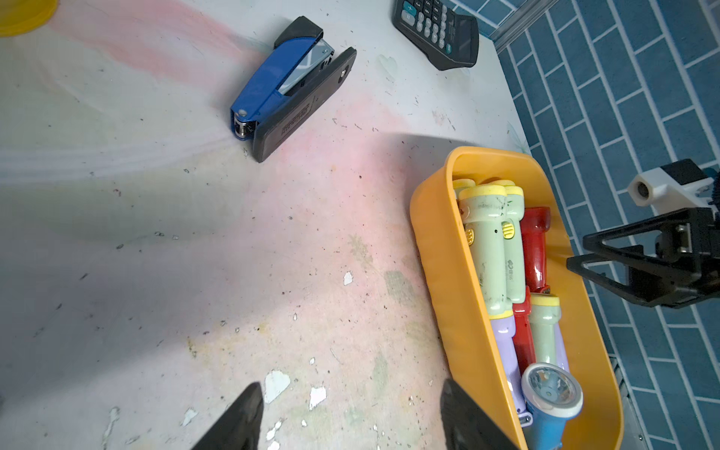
The TCP must translate sideways to align with the blue-and-black stapler at <298, 77>, by 4.8 centimetres left.
The distance between the lens and the yellow tray at <593, 430> is 32.0 centimetres.
The lateral shift required before the jaws line up with the yellow tray at <593, 430> is 30.9 centimetres right.
The blue-and-black stapler at <298, 77> appears at a camera distance of 22.6 centimetres.
On the wrist cam picture, the yellow tray at <593, 430> is away from where the fingers aim, vertically, by 25.8 centimetres down.
